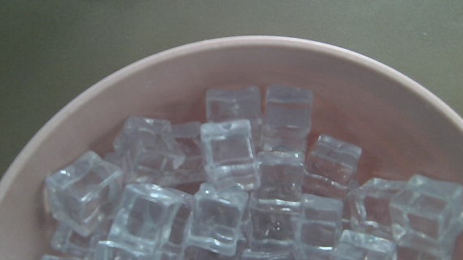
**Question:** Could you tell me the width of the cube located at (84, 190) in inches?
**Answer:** roughly 1.2 inches

